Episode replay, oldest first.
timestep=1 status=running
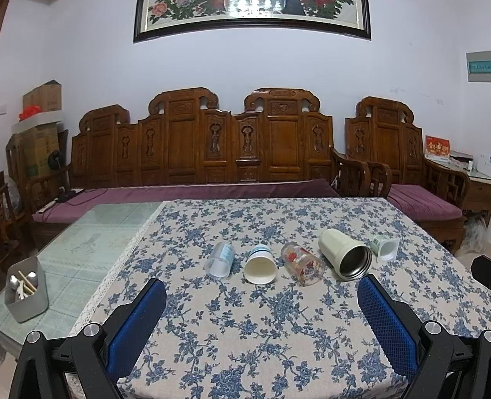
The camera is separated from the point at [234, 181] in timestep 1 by 161.3 cm.
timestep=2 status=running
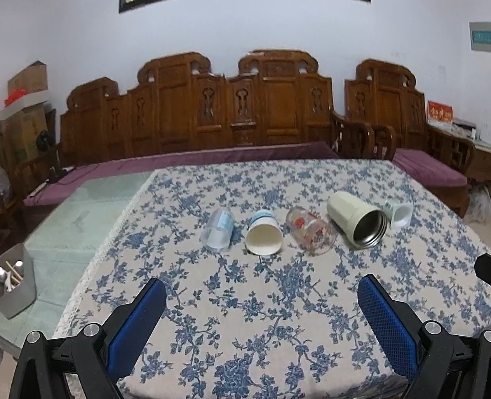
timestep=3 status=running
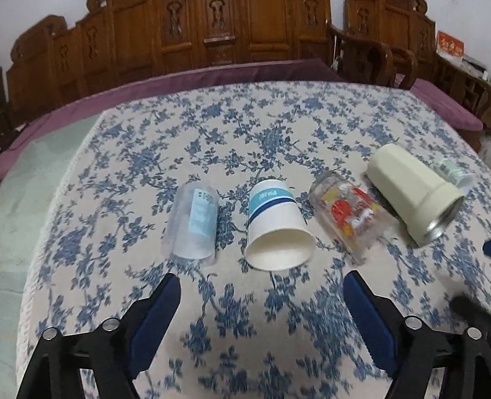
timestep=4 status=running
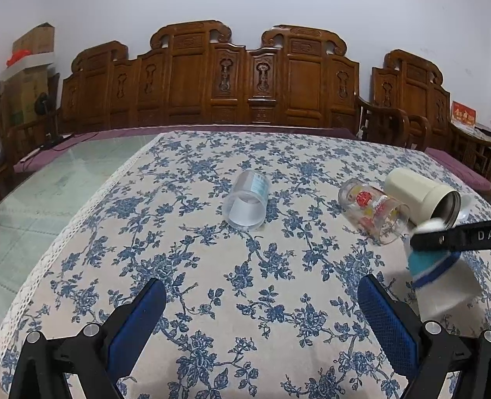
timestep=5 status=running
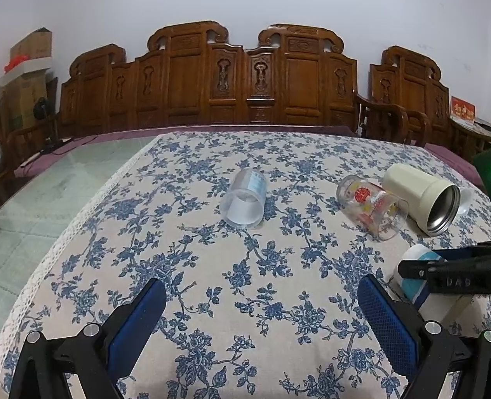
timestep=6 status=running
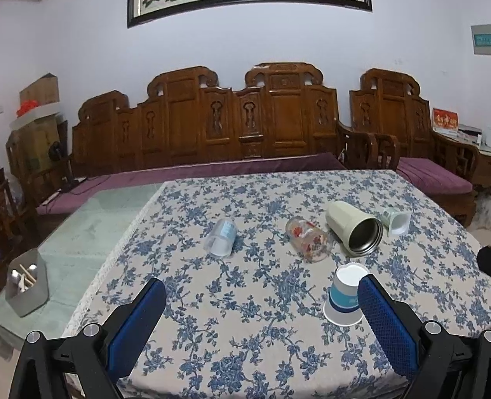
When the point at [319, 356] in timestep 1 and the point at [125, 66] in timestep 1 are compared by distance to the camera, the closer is the point at [319, 356] in timestep 1.
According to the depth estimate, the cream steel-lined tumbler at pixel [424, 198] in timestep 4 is 27.9 cm from the camera.
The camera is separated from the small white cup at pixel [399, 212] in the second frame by 47.5 cm.
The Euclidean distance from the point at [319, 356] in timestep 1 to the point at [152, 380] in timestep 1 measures 27.0 cm.
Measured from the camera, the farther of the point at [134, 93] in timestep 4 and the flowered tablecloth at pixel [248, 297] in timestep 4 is the point at [134, 93] in timestep 4.
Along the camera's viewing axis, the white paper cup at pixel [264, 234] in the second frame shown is 43.6 cm out.
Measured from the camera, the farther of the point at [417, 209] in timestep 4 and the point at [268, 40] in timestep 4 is the point at [268, 40] in timestep 4.
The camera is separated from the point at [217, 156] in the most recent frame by 157.5 cm.
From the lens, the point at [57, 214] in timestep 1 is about 114.5 cm away.
